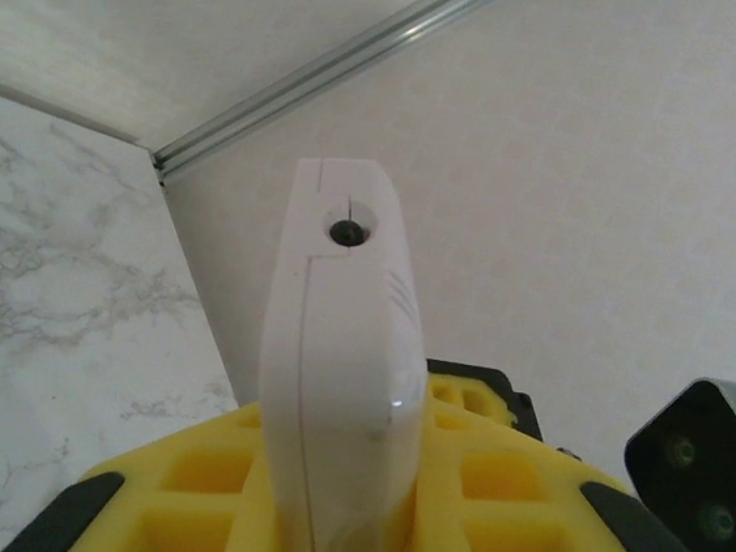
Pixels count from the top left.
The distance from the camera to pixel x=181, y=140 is 29.6 inches.
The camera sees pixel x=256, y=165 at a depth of 29.6 inches.
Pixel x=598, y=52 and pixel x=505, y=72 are 4.4 inches apart.
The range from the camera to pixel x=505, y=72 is 26.2 inches.
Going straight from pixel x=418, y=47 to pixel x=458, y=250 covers 11.2 inches.
